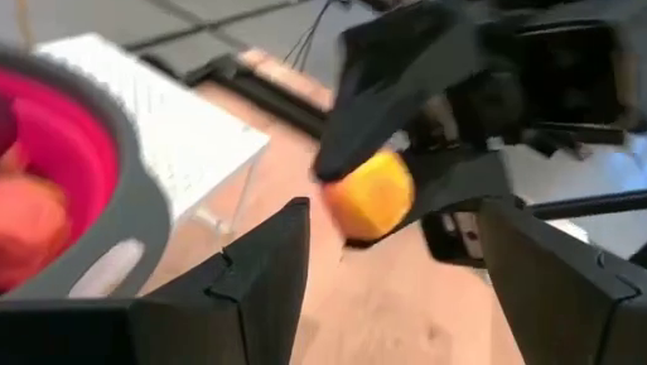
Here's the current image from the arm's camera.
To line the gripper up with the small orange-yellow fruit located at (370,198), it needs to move 0.6cm to the left.
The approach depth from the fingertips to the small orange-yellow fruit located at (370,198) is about 1.5cm.
